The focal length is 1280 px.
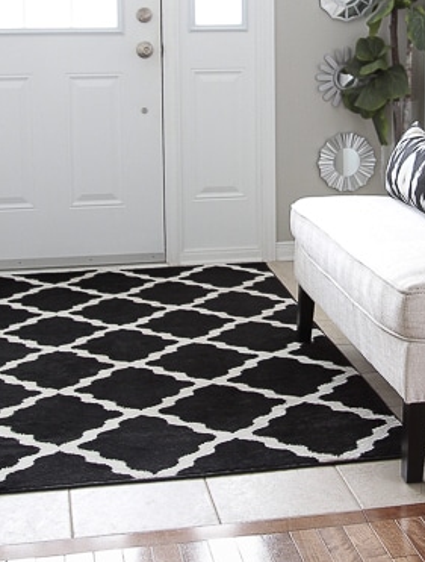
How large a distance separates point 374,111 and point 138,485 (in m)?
2.66

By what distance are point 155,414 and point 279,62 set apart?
229 cm

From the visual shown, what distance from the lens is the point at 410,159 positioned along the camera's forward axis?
380 cm

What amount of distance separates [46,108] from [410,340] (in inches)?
112

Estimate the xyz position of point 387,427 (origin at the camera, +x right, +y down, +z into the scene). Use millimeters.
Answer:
(469, 391, 3413)

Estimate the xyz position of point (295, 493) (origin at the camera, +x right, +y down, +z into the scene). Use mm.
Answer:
(196, 495, 3024)

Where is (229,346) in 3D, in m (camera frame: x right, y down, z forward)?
(0.06, 0.21, 4.24)

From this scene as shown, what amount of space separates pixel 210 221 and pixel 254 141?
395 millimetres

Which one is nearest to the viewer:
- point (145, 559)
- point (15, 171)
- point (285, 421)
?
point (145, 559)

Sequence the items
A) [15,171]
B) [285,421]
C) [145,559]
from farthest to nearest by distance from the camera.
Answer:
[15,171]
[285,421]
[145,559]

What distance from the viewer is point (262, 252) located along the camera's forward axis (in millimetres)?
5589

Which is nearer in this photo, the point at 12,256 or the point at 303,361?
the point at 303,361

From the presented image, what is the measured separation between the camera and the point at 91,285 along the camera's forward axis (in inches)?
202

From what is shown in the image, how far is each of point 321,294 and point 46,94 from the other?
2033mm

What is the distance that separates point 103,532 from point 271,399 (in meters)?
0.95

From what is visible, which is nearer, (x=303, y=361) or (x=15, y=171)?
(x=303, y=361)

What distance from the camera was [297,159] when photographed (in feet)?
18.2

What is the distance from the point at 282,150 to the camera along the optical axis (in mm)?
5511

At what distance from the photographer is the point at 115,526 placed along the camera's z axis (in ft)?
9.44

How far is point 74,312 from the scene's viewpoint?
472cm

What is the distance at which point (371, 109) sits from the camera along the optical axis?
17.5ft

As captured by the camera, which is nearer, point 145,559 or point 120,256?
point 145,559

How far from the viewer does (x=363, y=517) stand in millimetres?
2852
